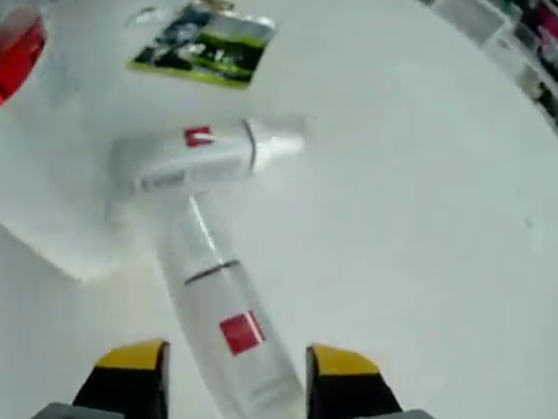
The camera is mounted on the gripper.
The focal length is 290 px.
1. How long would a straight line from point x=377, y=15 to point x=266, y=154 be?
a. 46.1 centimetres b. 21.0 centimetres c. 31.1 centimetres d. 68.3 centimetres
a
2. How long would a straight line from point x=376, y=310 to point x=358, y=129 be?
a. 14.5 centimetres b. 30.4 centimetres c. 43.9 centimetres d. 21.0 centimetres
a
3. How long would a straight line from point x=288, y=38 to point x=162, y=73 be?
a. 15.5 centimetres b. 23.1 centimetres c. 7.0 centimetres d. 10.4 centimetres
a
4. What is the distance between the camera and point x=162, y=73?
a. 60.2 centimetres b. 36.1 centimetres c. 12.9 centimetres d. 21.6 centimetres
d
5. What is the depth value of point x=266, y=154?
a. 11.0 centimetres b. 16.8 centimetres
b
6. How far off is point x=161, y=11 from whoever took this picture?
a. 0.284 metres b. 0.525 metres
a
